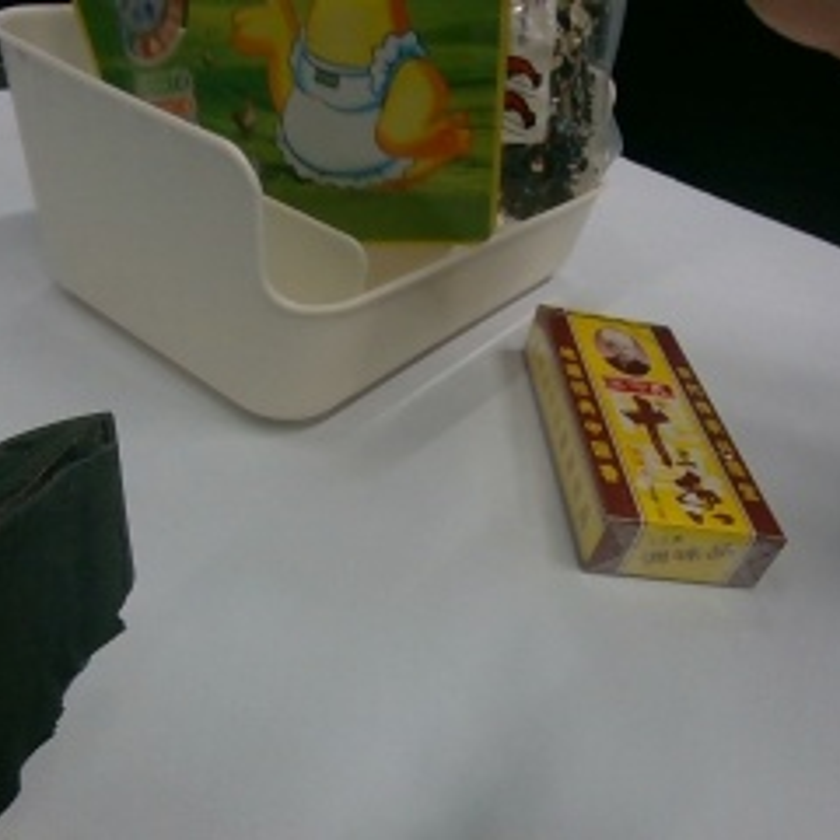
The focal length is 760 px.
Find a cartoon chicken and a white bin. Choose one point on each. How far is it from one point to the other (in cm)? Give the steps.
Cartoon chicken: pixel (372, 131), depth ≈ 24.3 cm
White bin: pixel (288, 309), depth ≈ 21.1 cm
Offset across the image ≈ 6.6 cm
Depth offset = 24.3 − 21.1 = 3.2 cm
Straight-line distance = √(offset across the image² + depth offset²) = √(6.6² + 3.2²) = 7.3 cm
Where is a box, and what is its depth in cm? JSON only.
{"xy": [666, 505], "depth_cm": 22.4}
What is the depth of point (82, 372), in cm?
25.0
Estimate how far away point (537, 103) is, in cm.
31.8
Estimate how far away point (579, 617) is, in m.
0.215
